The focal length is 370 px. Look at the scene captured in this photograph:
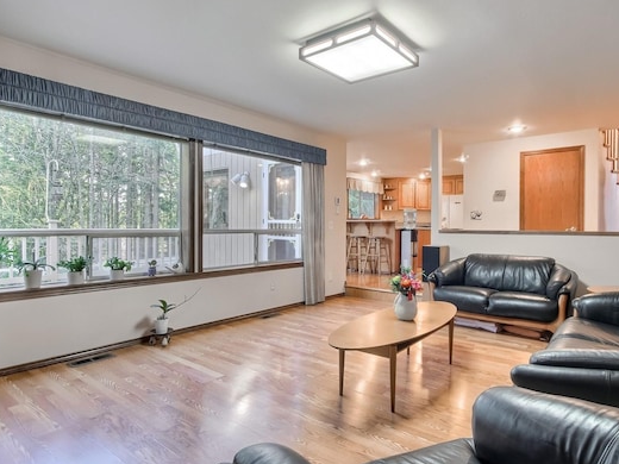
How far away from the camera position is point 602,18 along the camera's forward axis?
7.52ft

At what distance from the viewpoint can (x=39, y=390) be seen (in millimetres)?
2774

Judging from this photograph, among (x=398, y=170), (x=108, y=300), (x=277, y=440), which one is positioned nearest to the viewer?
(x=277, y=440)

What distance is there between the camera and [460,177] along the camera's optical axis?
364 inches

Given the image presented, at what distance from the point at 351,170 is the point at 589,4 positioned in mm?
7221

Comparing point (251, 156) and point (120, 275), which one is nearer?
point (120, 275)

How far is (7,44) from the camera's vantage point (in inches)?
118

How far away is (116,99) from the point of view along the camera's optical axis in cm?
354

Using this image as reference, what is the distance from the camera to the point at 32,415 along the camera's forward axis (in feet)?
7.97

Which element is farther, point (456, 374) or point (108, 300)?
point (108, 300)

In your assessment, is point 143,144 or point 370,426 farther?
point 143,144

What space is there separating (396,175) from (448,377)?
25.6 ft

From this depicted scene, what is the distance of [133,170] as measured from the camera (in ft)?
13.0

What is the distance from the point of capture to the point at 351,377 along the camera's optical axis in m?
2.88

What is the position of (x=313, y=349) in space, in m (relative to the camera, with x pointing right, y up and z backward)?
(0.05, -1.12, -3.57)

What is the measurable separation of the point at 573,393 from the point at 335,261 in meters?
4.66

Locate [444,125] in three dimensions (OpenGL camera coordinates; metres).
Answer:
(1.92, 1.51, -5.04)

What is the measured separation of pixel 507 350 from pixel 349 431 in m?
2.14

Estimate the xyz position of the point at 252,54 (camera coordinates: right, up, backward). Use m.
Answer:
(-0.46, 1.47, -3.06)

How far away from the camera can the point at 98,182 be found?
3715 millimetres

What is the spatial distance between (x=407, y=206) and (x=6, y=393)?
9047mm

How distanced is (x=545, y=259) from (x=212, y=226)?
13.5ft

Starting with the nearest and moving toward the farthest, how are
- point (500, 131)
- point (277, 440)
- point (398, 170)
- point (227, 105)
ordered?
point (277, 440) < point (227, 105) < point (500, 131) < point (398, 170)
